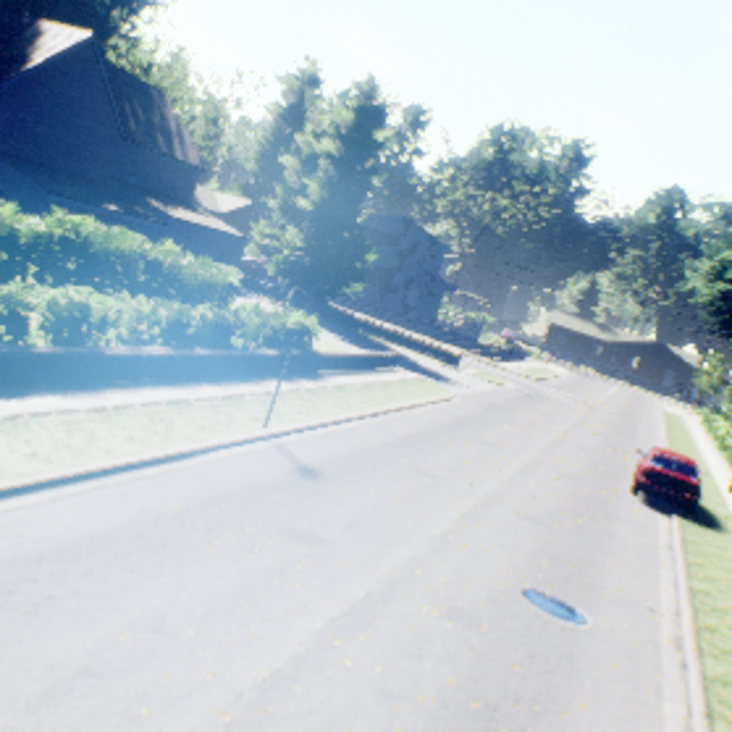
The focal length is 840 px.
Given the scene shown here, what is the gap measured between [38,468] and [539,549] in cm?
1059

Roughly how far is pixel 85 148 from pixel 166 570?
3905cm

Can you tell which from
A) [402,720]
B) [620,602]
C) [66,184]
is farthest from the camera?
[66,184]

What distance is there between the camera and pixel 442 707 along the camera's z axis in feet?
33.3

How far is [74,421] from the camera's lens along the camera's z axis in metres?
14.8

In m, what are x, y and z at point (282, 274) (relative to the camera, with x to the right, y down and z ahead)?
(-5.87, -6.35, 55.89)

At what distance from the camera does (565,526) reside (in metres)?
21.4

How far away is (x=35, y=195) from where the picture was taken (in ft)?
137

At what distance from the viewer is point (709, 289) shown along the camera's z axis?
5957cm

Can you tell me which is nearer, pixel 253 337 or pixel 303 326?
pixel 253 337

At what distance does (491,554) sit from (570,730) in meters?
5.89

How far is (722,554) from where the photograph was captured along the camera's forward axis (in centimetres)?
2426

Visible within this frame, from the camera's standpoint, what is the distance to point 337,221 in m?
53.9

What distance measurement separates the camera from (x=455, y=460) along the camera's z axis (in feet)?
79.9

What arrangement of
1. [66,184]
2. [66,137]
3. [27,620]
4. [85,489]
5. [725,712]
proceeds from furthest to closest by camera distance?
[66,137] → [66,184] → [725,712] → [85,489] → [27,620]

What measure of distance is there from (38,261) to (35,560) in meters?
19.3

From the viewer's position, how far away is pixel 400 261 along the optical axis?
76343 millimetres

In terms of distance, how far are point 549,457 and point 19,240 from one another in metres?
19.9

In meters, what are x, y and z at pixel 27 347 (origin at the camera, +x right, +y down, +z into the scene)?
(-6.60, -0.38, 15.66)

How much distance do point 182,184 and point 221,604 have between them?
47.4 meters

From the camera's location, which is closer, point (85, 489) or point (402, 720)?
point (402, 720)

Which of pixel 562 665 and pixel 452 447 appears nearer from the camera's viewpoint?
pixel 562 665

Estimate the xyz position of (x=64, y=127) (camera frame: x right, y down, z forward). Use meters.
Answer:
(-16.08, -12.69, 41.74)
